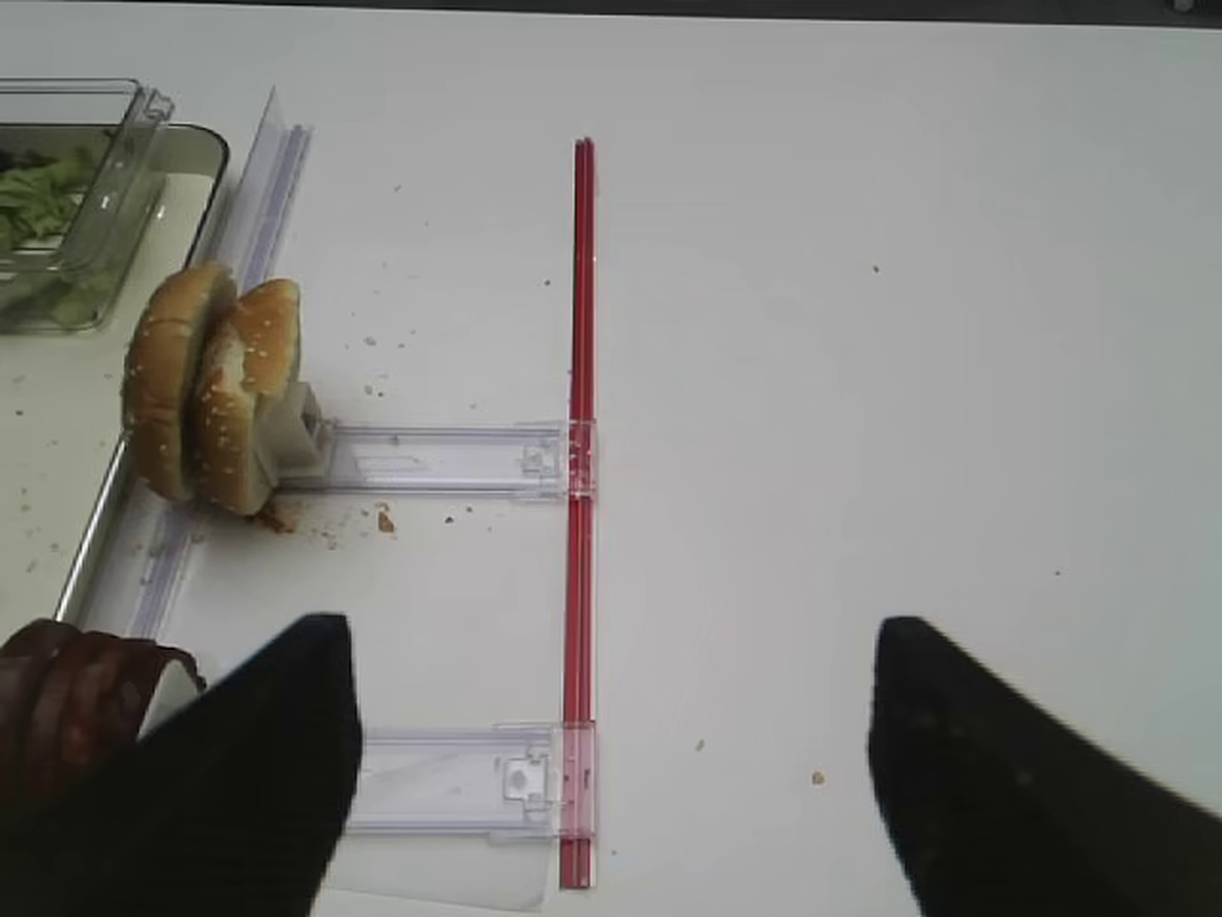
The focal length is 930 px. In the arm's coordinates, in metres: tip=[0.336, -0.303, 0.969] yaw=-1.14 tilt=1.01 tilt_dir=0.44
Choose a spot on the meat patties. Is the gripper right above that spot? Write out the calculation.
Meat patties: pixel (67, 698)
Going straight down, the gripper lands: below the image
Gap right in the image ~ -0.159 m
Gap up in the image ~ 0.054 m
Image right, in the arm's axes = (cos(yaw), sin(yaw)) = (cos(-1.14), sin(-1.14)) = (0.418, -0.909)
Image up, in the arm's axes = (-sin(yaw), cos(yaw)) = (0.909, 0.418)
Move = gap right * image right + gap up * image up = -0.159 * (0.418, -0.909) + 0.054 * (0.909, 0.418) = (-0.017, 0.167) m
New position = tip + move = (0.336, -0.303) + (-0.017, 0.167) = (0.319, -0.136) m
Distance to move = sqrt((-0.017)**2 + 0.167**2) = 0.168 m
Lined up (within 0.02 m)? 0.168 >= 0.02, so no
